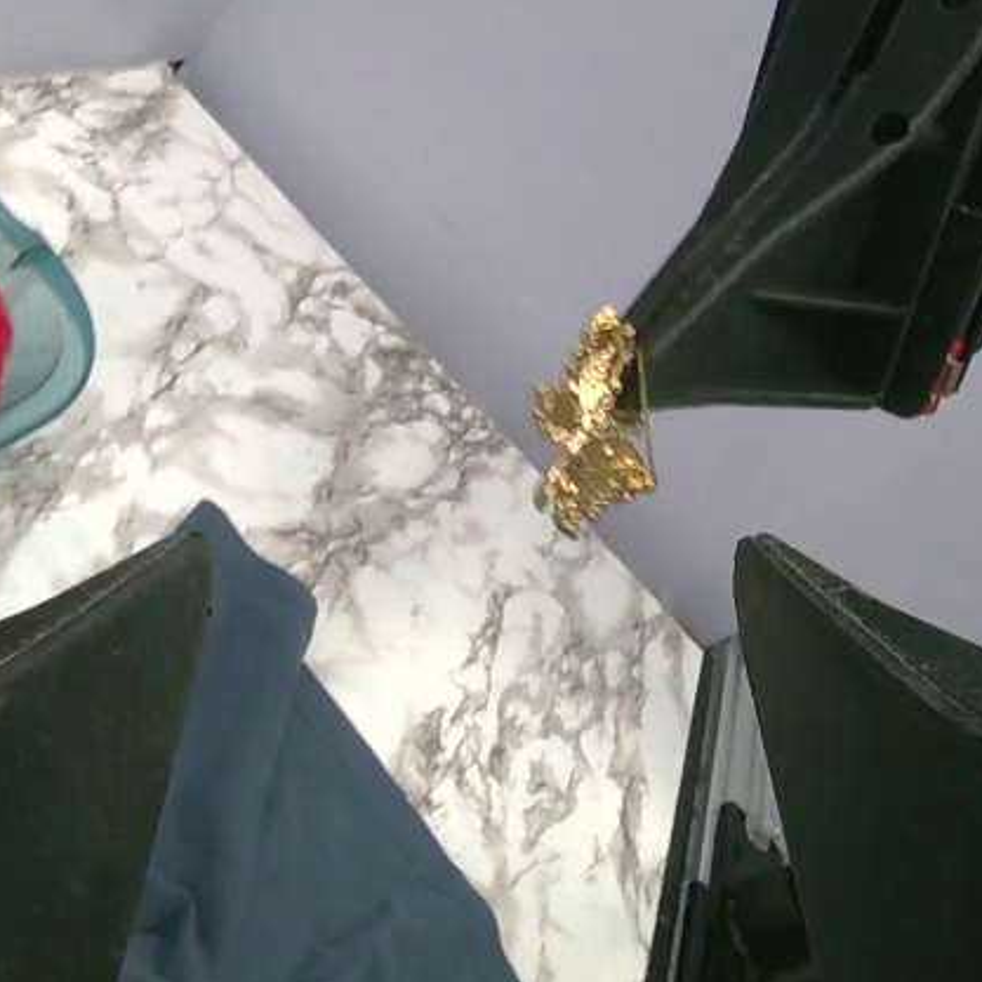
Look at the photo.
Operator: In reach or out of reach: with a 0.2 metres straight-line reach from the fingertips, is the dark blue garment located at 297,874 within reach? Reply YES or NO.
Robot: NO.
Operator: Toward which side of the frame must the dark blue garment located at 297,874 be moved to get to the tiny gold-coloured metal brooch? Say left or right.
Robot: Right.
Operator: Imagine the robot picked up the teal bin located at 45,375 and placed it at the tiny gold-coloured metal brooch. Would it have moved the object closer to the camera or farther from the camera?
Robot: Closer.
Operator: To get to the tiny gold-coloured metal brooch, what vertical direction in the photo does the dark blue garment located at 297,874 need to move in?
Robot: Up.
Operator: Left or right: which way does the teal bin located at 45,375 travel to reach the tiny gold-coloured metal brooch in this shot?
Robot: Right.
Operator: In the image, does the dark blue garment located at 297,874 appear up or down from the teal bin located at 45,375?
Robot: Down.
